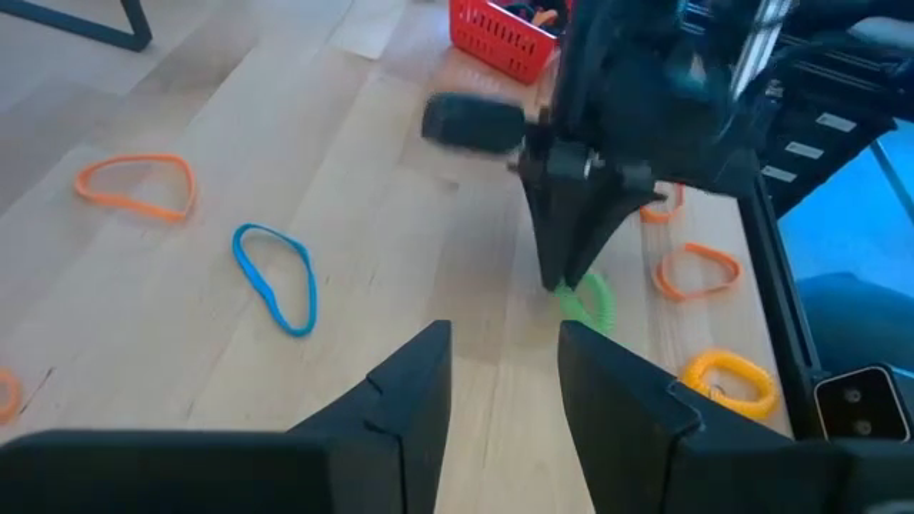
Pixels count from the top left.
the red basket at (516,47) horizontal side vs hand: right
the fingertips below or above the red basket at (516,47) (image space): below
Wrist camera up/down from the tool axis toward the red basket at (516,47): up
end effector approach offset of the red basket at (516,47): 13 inches
